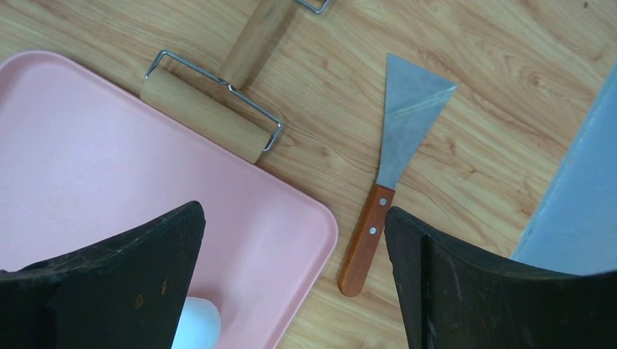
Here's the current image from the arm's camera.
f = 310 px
Input: Which has fewer pixel columns between it and the image's left edge: the small wooden rolling pin near (168, 94) or the wooden handle near (367, 234)?
Output: The small wooden rolling pin.
Input: Going from the top of the image toward the bottom, which do you get to later: the wooden handle near (367, 234) or the small wooden rolling pin near (168, 94)?
Output: The wooden handle.
Input: Scanning the photo from top to bottom, do you reach the small wooden rolling pin near (168, 94) after the wooden handle near (367, 234)?
Output: No.
Input: After mirroring the image top-to-bottom, is the pink tray near (105, 163) on the right or left side?
Output: Left.
Input: Suppose a fan blew on the pink tray near (105, 163) from the side that faces the centre of the picture. Which way would it get pushed, left or right?
Output: Left.
Input: If I'm looking into the lens and want the small wooden rolling pin near (168, 94) moved next to the wooden handle near (367, 234), do I move it to my right or left?
Output: Left.
